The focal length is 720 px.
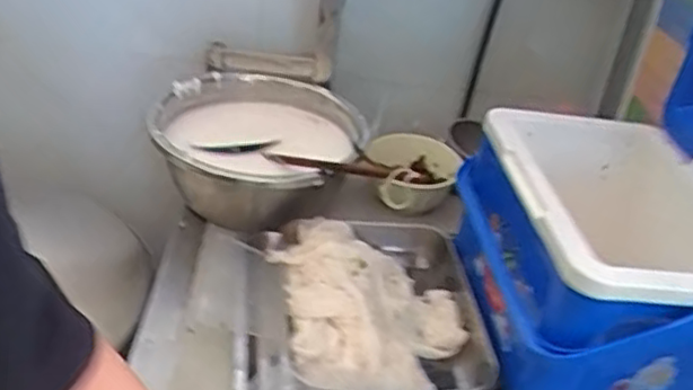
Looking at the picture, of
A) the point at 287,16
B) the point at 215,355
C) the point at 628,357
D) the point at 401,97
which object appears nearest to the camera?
the point at 628,357

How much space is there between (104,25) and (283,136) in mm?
286

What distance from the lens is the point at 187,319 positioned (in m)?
0.721

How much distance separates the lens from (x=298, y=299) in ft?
2.325

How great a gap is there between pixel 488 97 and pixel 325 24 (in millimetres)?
398

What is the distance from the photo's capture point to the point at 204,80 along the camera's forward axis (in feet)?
3.164

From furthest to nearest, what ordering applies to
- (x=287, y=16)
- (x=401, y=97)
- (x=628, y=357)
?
(x=401, y=97)
(x=287, y=16)
(x=628, y=357)

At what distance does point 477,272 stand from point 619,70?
1.374ft

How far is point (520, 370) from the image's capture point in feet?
2.157

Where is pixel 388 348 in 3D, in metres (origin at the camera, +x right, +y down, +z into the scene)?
(0.040, 0.146, 0.679)

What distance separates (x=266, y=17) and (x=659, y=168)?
0.534 metres

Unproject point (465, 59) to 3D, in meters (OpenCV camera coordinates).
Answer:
(0.171, -0.196, 1.029)

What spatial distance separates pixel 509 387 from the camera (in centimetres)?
66.9

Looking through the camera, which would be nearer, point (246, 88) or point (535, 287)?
point (535, 287)

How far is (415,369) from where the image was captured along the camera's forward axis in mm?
686

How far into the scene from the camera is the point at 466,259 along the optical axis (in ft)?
2.582

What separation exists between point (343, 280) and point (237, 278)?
12.4 cm

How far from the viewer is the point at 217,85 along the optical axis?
0.966 m

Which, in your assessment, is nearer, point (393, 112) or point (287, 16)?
point (287, 16)

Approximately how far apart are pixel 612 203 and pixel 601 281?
271 mm

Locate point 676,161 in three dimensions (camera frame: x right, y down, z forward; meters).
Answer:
(0.323, -0.033, 0.701)

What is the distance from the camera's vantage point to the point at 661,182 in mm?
701

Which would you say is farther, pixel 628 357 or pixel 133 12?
pixel 133 12
